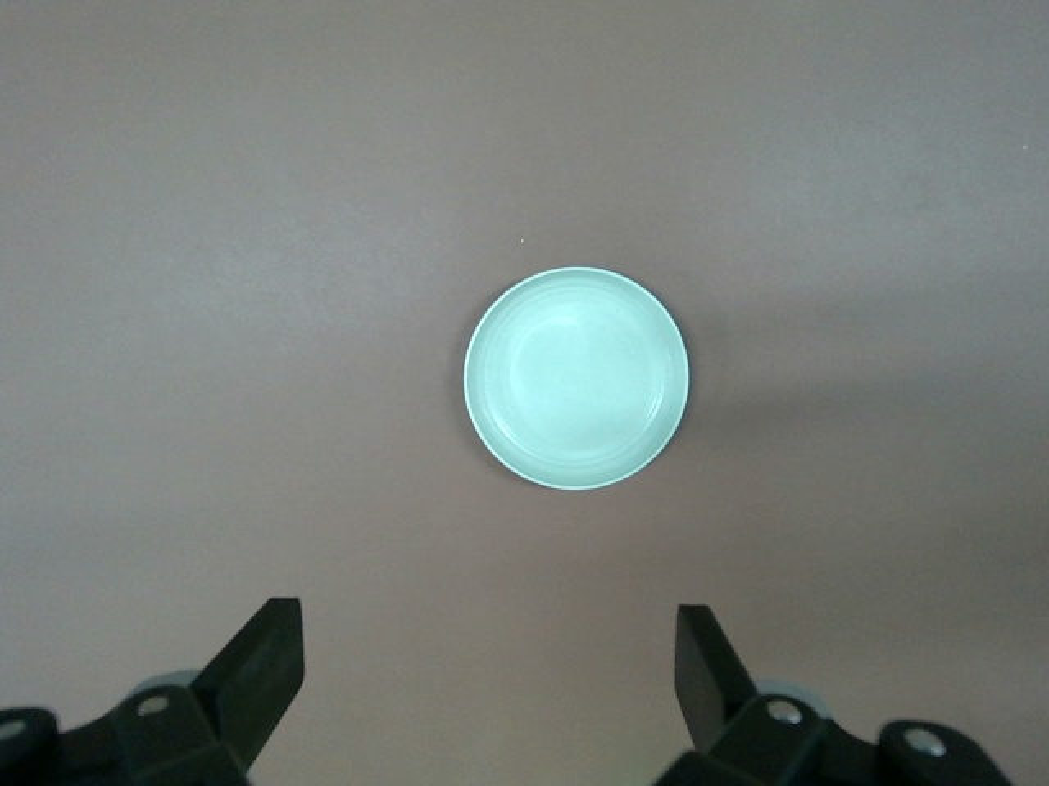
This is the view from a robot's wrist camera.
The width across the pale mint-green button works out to 18.2 cm.
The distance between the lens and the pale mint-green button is 53.4 cm.
